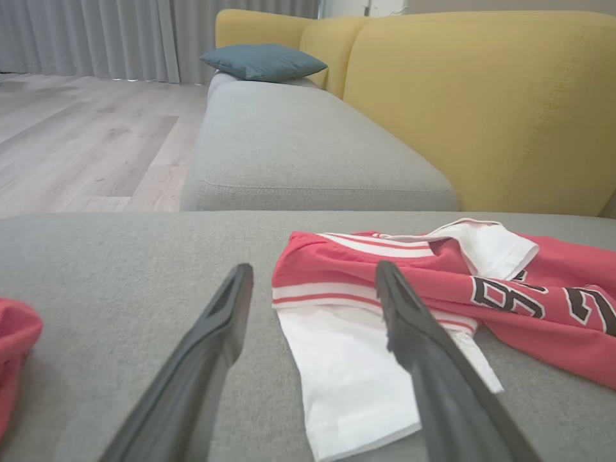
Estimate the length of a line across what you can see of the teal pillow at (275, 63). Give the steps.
Actual span ~ 60.0 cm
Edges: (206, 63), (324, 63)
Span in the image = 324 - 206 = 118 px
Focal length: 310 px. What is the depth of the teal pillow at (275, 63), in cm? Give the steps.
Depth = focal length * actual span / span in the image = 310 * 60.0 / 118 = 157.6 cm
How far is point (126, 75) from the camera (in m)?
2.990
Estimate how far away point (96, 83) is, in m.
2.699
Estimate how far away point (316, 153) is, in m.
0.631
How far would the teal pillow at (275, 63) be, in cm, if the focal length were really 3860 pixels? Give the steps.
Depth = focal length * actual span / span in the image = 3860 * 60.0 / 118 = 1962.7 cm
